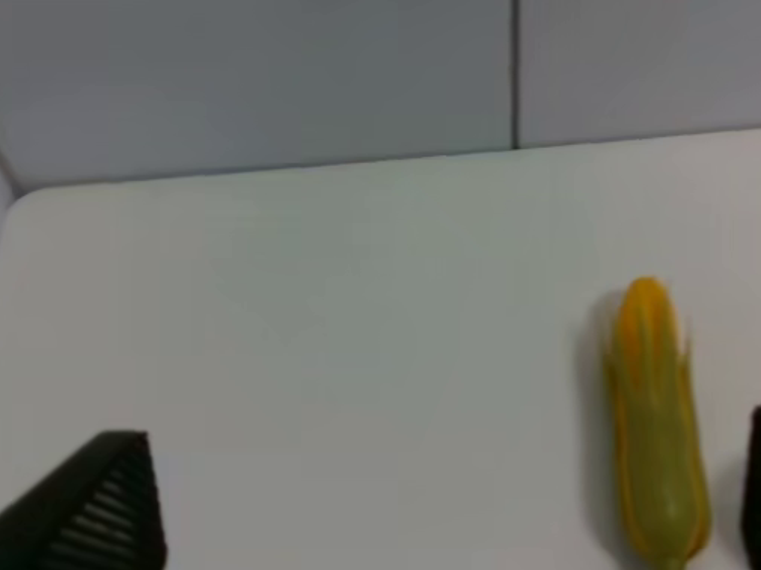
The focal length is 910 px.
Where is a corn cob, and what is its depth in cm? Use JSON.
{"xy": [656, 432], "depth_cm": 50.0}
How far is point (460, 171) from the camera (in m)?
0.70
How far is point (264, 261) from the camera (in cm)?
65.1
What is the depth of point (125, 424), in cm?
56.6
